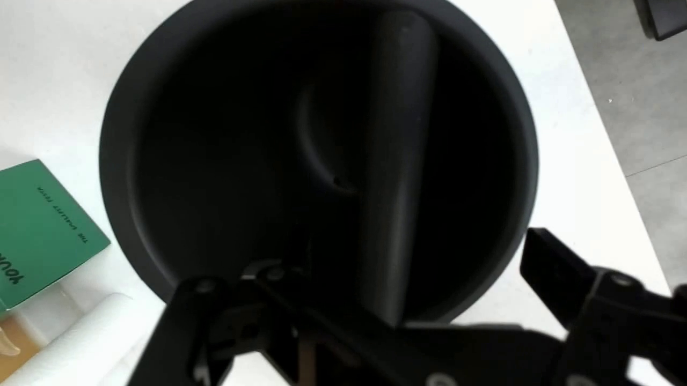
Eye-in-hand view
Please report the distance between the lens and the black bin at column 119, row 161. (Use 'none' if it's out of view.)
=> approximately 15.5 cm
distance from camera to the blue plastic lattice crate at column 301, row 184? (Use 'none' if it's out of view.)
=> none
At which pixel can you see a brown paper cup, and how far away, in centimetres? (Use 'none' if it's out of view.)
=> none
